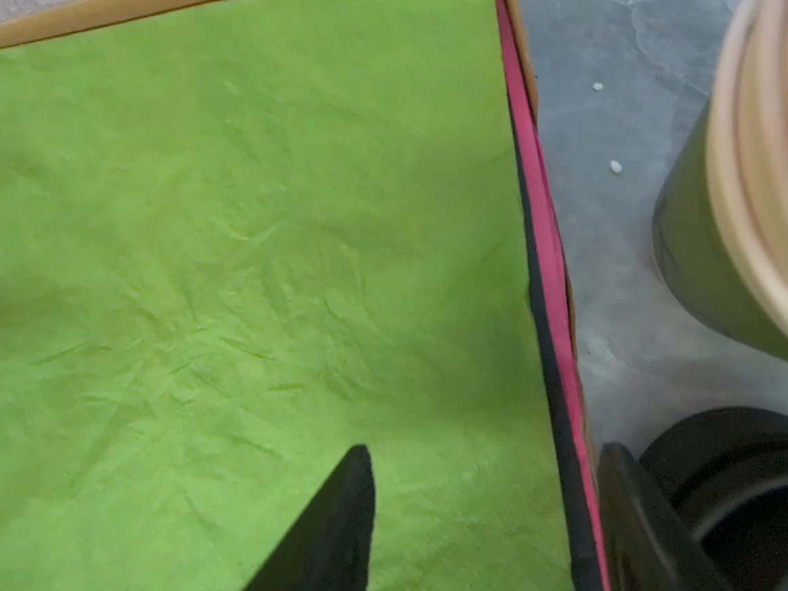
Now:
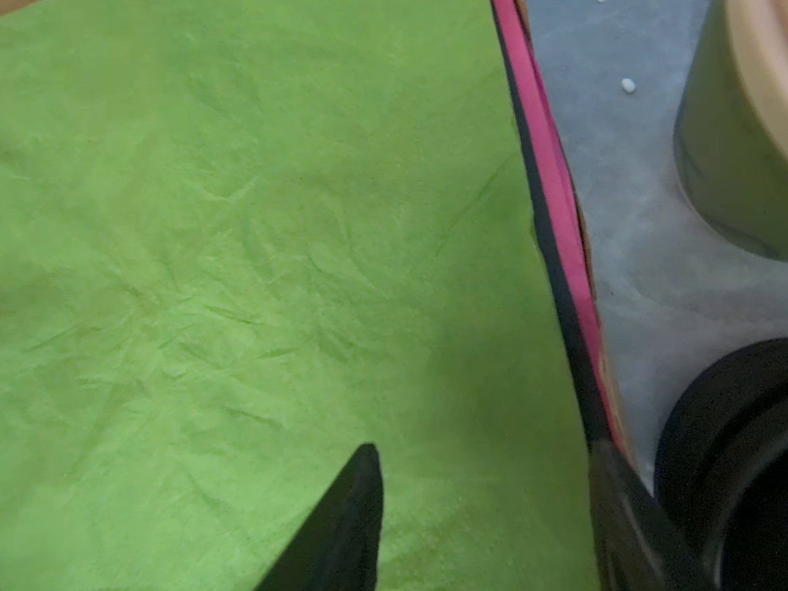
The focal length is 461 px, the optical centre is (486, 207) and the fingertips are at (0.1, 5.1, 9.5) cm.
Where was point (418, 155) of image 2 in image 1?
[431, 218]
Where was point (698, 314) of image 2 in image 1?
[663, 379]
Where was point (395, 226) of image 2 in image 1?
[406, 280]
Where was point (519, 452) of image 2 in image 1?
[502, 496]
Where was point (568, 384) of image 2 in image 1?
[549, 438]
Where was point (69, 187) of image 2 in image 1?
[92, 208]
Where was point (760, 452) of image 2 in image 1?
[714, 507]
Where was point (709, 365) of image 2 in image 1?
[670, 426]
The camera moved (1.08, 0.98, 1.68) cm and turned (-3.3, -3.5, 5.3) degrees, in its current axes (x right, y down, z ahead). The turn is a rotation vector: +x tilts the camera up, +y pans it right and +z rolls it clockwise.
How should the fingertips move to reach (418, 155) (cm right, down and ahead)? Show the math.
In image 1: (431, 218)
Lens distortion: small
Without the rotation = (431, 218) rotated by (3.3, 3.5, -5.3) degrees = (459, 195)
Shift in x = 459 − 418 = 41 px
Pixels from centre = 459 − 486 = -27 px
Depth = (focal length × move right − pixels from centre × move ahead) / shift = (461 × 1.08 − (-27) × 1.68) / 41 = (497.88 − (-45.36)) / 41 = 543.24 / 41 = 13.2 cm
Right of the camera = (x − centre x) × depth / focal length = (418 − 486) × 13.2 / 461 = -1.9 cm
Down from the camera = (y − centre y) × depth / focal length = (155 − 207) × 13.2 / 461 = -1.5 cm
From the fingertips = (right, down, depth) − fingertips = (-1.9, -1.5, 13.2) − (0.1, 5.1, 9.5) = (-2.0, -6.6, 3.7) cm
Between the fingers? no
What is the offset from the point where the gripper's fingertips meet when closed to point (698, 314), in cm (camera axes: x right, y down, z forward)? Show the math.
In image 1: (663, 379)
Lens distortion: small, but non-square pixels can throw off triangulation
Depth ≈ 14.8 cm
Right of the camera ≈ 6.8 cm
Down from the camera ≈ 3.2 cm
From the fingertips = (right, down, depth) − fingertips = (6.8, 3.2, 14.8) − (0.1, 5.1, 9.5) = (6.7, -1.9, 5.3) cm
Between the fingers? no
